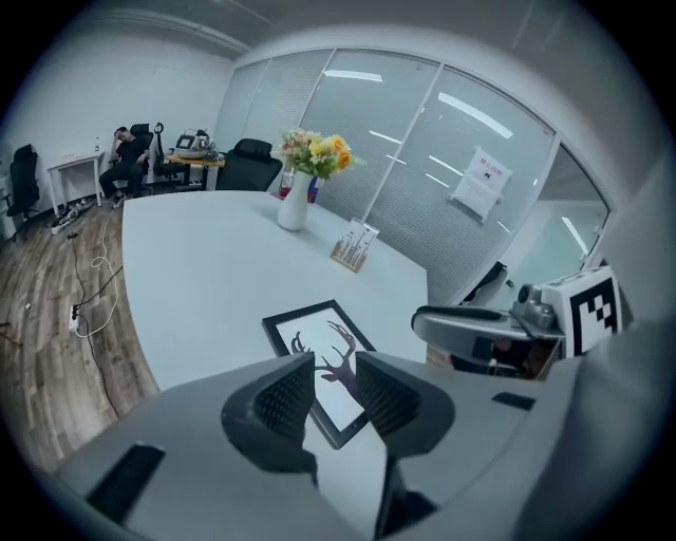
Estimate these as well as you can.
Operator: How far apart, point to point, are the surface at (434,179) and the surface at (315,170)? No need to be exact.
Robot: 1098 mm
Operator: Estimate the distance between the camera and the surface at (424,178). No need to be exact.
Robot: 1048 mm
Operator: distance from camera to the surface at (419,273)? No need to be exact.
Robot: 758 mm
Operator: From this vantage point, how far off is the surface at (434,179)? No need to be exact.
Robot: 1015 mm
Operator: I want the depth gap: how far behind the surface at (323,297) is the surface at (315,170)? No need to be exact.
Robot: 67 mm
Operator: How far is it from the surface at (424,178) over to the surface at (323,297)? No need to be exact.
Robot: 1274 mm
